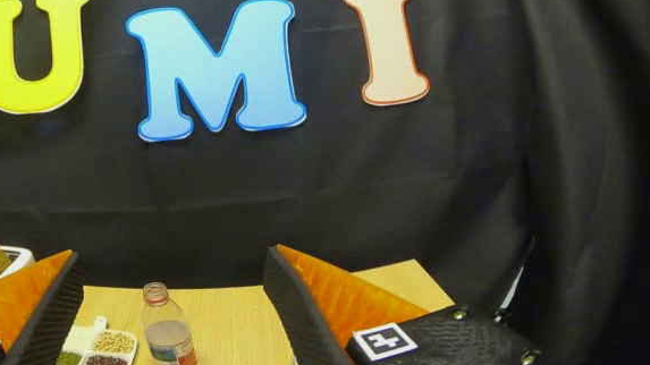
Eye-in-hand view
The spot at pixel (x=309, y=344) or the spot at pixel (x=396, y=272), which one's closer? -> The spot at pixel (x=309, y=344), I think.
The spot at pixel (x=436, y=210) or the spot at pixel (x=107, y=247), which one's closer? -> The spot at pixel (x=107, y=247), I think.
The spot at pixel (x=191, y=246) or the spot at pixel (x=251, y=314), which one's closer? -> The spot at pixel (x=251, y=314), I think.
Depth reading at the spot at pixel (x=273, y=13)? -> Somewhere near 67.9 cm.
